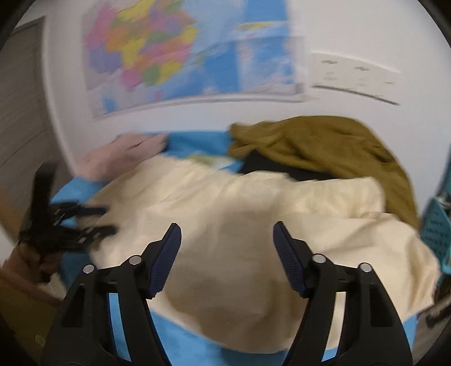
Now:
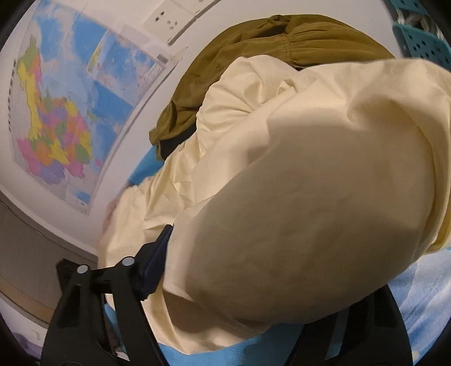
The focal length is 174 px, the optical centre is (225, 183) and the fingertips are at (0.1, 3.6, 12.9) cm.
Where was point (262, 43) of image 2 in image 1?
[374, 167]
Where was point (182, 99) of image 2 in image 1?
[298, 139]
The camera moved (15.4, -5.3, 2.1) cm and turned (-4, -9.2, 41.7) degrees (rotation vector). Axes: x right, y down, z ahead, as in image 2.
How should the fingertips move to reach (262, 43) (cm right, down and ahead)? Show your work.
Same point in image 1: (374, 167)
Lens distortion: too large to triangulate
Estimated depth ≈ 14.2 cm
Right of the camera ≈ 4.1 cm
Down from the camera ≈ -15.5 cm
Offset = (right, down, depth) − fingertips = (4.1, -15.5, 14.2) − (0.1, 3.6, 12.9) = (4.0, -19.1, 1.3) cm
If I closed now, would that point be between the fingertips? no
